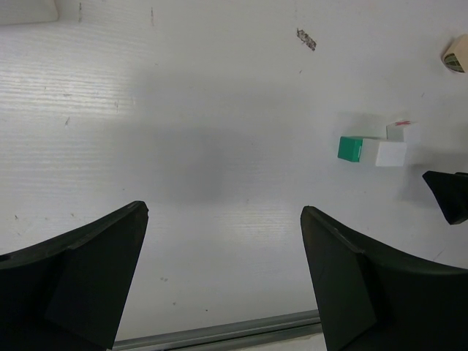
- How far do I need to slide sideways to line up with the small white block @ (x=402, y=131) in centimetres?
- right by 24.0 centimetres
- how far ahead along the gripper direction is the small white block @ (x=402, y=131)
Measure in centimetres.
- 22.5 centimetres
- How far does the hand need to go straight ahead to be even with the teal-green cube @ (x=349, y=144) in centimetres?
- 18.8 centimetres
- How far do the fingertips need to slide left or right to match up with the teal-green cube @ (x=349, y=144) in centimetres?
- right by 15.4 centimetres
